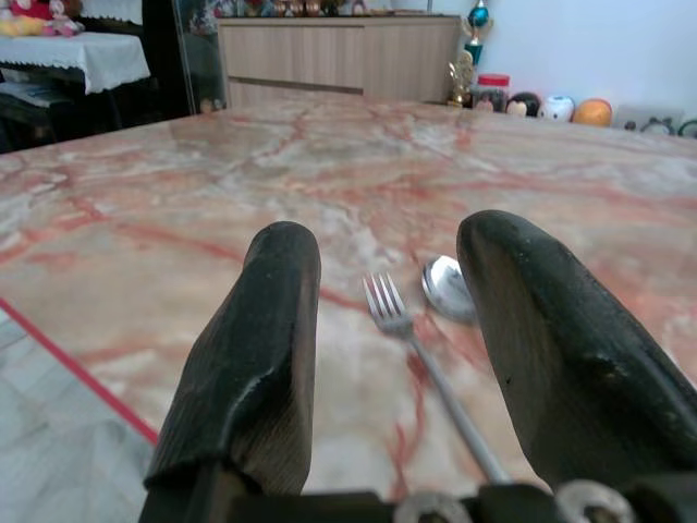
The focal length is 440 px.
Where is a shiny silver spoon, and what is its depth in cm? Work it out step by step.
Location: (447, 291)
Opposite edges: (434, 259), (458, 321)
Apparent size = √((458 - 434)² + (321 - 259)²) = 66 px
True size ≈ 4.7 cm
Distance = focal length × true size / apparent size = 440 × 4.7 / 66 = 31.3 cm
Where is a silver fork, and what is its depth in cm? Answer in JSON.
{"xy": [393, 320], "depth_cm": 29.7}
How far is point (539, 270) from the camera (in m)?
0.071
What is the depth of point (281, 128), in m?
0.785
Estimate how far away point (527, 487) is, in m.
0.064
